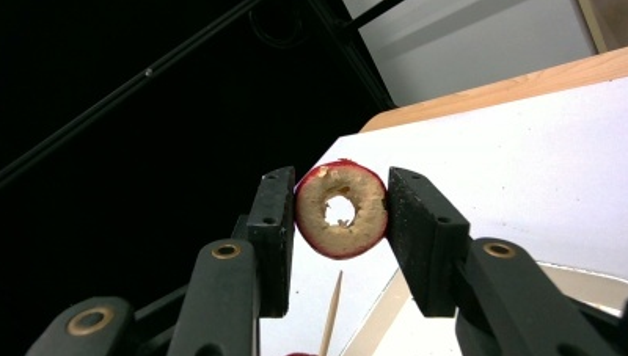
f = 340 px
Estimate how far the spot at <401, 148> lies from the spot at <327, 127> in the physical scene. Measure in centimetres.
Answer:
Going straight from the spot at <327, 127> to the spot at <401, 148> covers 95 cm.
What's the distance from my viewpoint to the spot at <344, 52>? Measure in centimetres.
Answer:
Along the camera's viewing axis, the spot at <344, 52> is 130 cm out.
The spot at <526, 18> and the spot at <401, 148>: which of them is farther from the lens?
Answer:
From the camera's viewpoint, the farther of the spot at <526, 18> and the spot at <401, 148> is the spot at <526, 18>.
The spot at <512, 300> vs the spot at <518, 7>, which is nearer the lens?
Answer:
Out of the spot at <512, 300> and the spot at <518, 7>, closest to the camera is the spot at <512, 300>.
